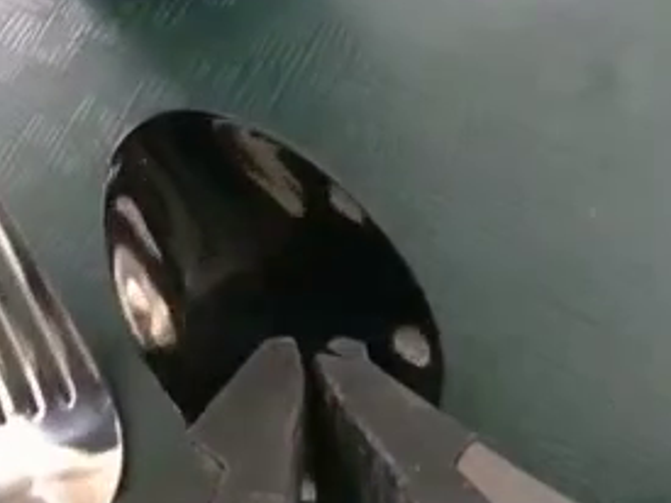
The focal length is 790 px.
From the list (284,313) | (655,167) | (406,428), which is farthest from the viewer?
(655,167)

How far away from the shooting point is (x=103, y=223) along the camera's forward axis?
0.13 m

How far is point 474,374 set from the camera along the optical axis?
13.4 cm

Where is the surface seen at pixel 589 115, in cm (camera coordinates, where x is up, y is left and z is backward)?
(2.3, -4.3, -14.1)

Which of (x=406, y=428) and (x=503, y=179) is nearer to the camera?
(x=406, y=428)

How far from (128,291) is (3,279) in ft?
0.09

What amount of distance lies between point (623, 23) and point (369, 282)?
67 millimetres

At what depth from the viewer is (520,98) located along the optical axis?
14.3cm

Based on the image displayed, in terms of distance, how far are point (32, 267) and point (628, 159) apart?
0.345 ft

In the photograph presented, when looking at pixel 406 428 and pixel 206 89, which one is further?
pixel 206 89

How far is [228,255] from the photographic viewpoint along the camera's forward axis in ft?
0.39

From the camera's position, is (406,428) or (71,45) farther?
(71,45)

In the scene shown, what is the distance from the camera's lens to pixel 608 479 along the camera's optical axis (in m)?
0.13

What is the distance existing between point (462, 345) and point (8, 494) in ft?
0.27

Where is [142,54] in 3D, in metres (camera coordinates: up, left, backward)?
(0.038, 0.038, -0.150)

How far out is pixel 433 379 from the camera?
4.87 inches

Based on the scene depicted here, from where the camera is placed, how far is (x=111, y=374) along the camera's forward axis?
138 millimetres

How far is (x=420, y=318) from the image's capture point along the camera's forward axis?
123 millimetres

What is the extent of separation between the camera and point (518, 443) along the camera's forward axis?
0.13 metres

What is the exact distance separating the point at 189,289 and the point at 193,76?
49mm

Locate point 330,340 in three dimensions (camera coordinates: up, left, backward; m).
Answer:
(-0.013, 0.001, -0.115)

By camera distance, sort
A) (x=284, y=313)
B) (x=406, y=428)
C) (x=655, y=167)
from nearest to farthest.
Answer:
(x=406, y=428) < (x=284, y=313) < (x=655, y=167)
